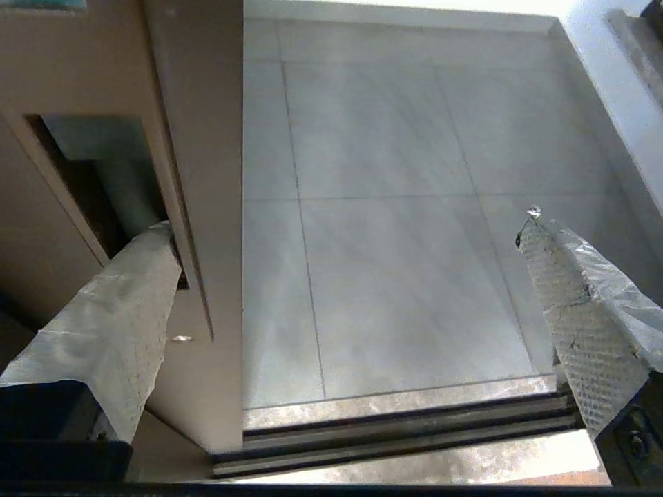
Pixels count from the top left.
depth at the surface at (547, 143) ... 66.1 in
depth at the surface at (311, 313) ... 48.7 in
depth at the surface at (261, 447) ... 41.2 in
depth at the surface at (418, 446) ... 43.1 in
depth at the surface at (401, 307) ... 50.9 in
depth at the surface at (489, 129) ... 65.3 in
